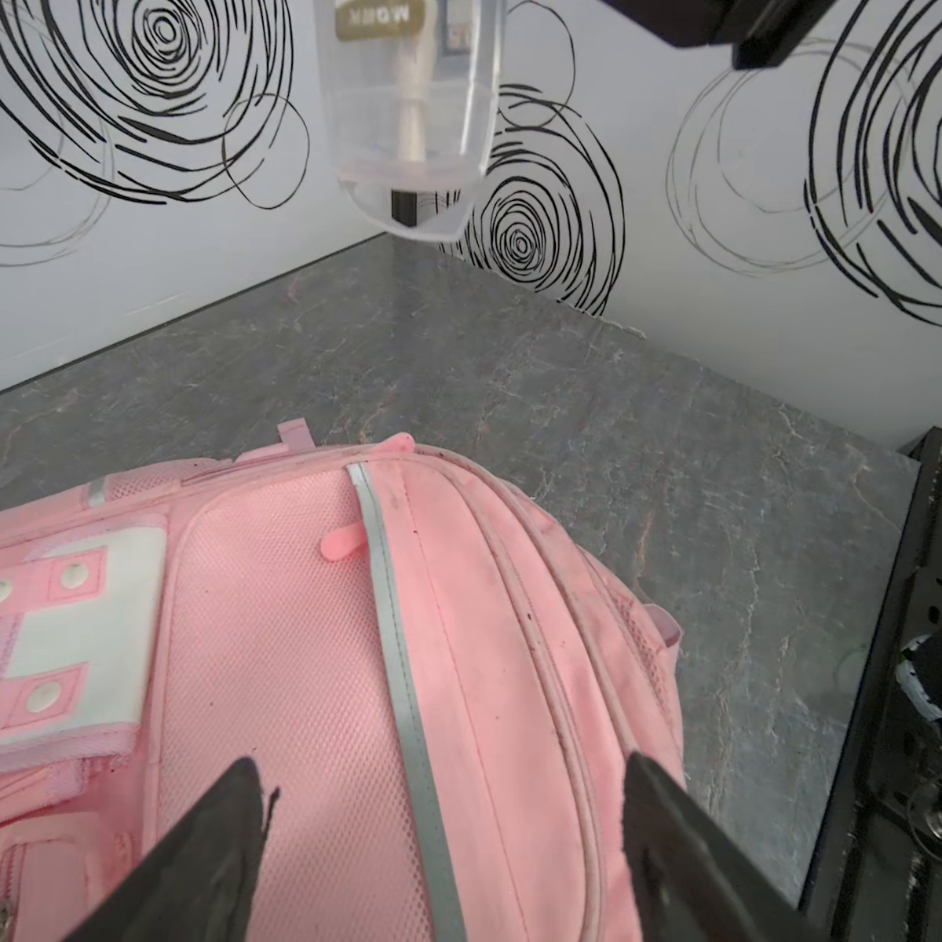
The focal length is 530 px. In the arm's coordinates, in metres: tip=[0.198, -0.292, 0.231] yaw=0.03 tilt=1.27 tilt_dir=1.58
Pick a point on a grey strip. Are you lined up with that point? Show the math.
Grey strip: at (448, 907)
Spot straight below the gripper: (424, 906)
Error right in the image ~ 0.007 m
Error up in the image ~ 0.000 m
Image right, in the arm's axes = (cos(yaw), sin(yaw)) = (cos(0.03), sin(0.03)) = (1.000, 0.030)
Image up, in the arm's axes = (-sin(yaw), cos(yaw)) = (-0.030, 1.000)
Move = error right * image right + error up * image up = 0.007 * (1.000, 0.030) + 0.000 * (-0.030, 1.000) = (0.007, 0.000) m
New position = tip + move = (0.198, -0.292) + (0.007, 0.000) = (0.205, -0.292) m
Length of the move = sqrt(0.007**2 + 0.000**2) = 0.007 m
Lined up (within 0.02 m)? 0.007 < 0.02, so yes
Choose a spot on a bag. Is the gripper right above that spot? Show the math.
Bag: at (338, 613)
Spot straight below the gripper: (424, 906)
Error right in the image ~ -0.040 m
Error up in the image ~ 0.097 m
Image right, in the arm's axes = (cos(yaw), sin(yaw)) = (cos(0.03), sin(0.03)) = (1.000, 0.030)
Image up, in the arm's axes = (-sin(yaw), cos(yaw)) = (-0.030, 1.000)
Move = error right * image right + error up * image up = -0.040 * (1.000, 0.030) + 0.097 * (-0.030, 1.000) = (-0.043, 0.096) m
New position = tip + move = (0.198, -0.292) + (-0.043, 0.096) = (0.155, -0.196) m
Length of the move = sqrt((-0.043)**2 + 0.096**2) = 0.105 m
Lined up (within 0.02 m)? 0.105 >= 0.02, so no
